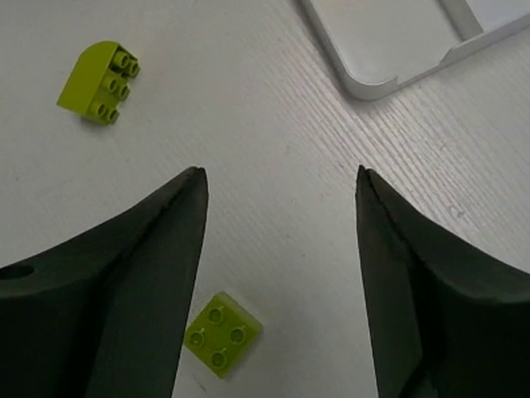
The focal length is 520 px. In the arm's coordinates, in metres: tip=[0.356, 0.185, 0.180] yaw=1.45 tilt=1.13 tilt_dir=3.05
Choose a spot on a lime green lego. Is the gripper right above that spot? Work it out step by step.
Lime green lego: at (224, 331)
Where the gripper would land: (307, 217)
Offset right in the picture ≈ -0.044 m
Offset up in the picture ≈ -0.062 m
Picture right, in the arm's axes = (cos(yaw), sin(yaw)) = (cos(1.45), sin(1.45)) = (0.121, 0.993)
Picture up, in the arm's axes = (-sin(yaw), cos(yaw)) = (-0.993, 0.121)
Move = offset right × picture right + offset up × picture up = -0.044 × (0.121, 0.993) + (-0.062) × (-0.993, 0.121) = (0.056, -0.051) m
New position = tip + move = (0.356, 0.185) + (0.056, -0.051) = (0.412, 0.134) m
Length of the move = √(0.056² + (-0.051)²) = 0.076 m
Lined up (within 0.02 m)? 0.076 ≥ 0.02, so no
